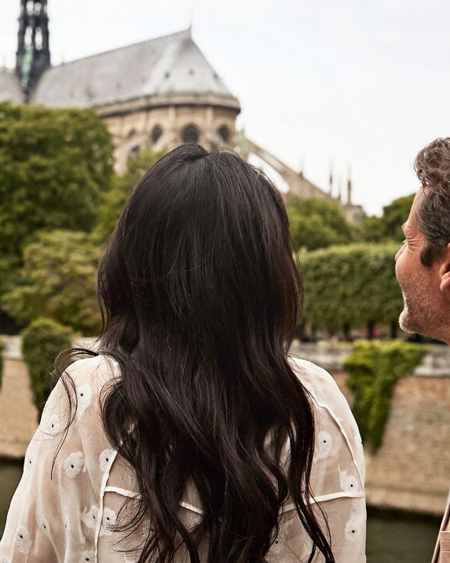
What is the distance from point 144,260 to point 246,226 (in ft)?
0.47

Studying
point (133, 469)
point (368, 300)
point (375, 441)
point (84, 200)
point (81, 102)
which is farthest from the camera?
point (81, 102)

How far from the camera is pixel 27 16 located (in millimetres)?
75530

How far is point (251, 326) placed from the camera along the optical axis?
1537 mm

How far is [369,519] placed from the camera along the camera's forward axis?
2185 cm

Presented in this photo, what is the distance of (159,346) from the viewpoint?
1538 millimetres

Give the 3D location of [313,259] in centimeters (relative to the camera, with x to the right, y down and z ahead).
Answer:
(209, -53, 2754)

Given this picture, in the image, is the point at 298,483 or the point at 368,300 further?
the point at 368,300

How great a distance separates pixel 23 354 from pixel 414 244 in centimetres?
2896

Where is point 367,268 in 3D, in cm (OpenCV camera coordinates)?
(318, -29, 2592)

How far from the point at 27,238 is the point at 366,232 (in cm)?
1383

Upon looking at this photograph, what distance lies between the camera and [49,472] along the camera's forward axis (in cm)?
154

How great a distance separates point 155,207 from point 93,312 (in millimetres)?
29478

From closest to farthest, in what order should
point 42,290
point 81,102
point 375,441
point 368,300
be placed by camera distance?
point 375,441 < point 368,300 < point 42,290 < point 81,102

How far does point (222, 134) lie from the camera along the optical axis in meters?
56.2

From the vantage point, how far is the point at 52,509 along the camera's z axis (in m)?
1.55

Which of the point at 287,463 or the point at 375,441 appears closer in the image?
the point at 287,463

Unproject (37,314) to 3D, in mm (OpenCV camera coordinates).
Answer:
(-5059, 906, 32089)

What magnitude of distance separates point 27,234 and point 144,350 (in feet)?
118

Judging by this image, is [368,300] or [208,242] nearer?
[208,242]

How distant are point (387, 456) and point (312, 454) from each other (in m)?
20.6

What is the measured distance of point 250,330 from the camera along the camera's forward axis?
153cm

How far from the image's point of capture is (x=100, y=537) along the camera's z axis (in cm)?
154
